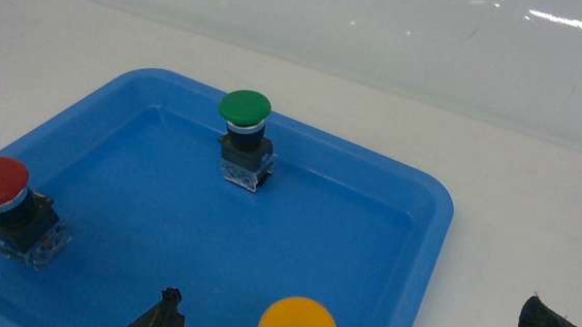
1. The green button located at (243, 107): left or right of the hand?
Left
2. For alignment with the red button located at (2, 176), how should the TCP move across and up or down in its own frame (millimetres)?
Left by 192 millimetres, then down by 26 millimetres
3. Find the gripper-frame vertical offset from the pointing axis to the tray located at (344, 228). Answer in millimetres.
Down by 100 millimetres
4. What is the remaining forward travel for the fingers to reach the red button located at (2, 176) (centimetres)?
13.9 centimetres
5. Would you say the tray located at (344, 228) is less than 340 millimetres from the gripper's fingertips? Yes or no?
Yes
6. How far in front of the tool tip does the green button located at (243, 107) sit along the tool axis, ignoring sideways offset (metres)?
0.218 metres
